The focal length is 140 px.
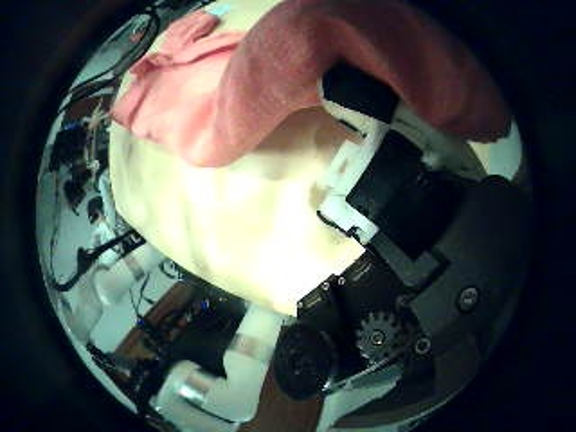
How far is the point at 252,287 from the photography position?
257 mm

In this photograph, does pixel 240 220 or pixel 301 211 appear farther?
pixel 240 220

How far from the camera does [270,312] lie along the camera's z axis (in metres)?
0.28

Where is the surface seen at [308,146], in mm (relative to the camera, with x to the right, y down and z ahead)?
(28, -75, 144)

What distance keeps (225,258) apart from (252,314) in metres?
0.16

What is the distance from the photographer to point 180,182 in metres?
0.21

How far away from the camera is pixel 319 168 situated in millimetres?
150

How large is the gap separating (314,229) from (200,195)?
189 millimetres

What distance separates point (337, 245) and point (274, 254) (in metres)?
0.10

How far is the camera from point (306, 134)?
0.458 feet

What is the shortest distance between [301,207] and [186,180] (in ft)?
0.66

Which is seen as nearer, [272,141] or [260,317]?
[272,141]

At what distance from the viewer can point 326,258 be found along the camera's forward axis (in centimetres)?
19.1

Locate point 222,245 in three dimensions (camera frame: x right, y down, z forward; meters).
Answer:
(-0.114, 0.061, 0.234)

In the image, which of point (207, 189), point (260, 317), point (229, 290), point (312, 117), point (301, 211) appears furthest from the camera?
point (229, 290)

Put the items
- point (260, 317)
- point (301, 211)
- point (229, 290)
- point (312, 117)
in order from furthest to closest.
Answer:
1. point (229, 290)
2. point (260, 317)
3. point (301, 211)
4. point (312, 117)

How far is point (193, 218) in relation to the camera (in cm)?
23.0

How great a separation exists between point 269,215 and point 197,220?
0.15 metres

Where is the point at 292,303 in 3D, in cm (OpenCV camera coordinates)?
(1.8, 18.8, 24.9)

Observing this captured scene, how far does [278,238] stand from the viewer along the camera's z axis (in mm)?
198

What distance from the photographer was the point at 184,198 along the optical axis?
0.22m

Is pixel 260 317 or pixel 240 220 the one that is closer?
pixel 240 220

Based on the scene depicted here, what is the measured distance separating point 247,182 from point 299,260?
138 millimetres
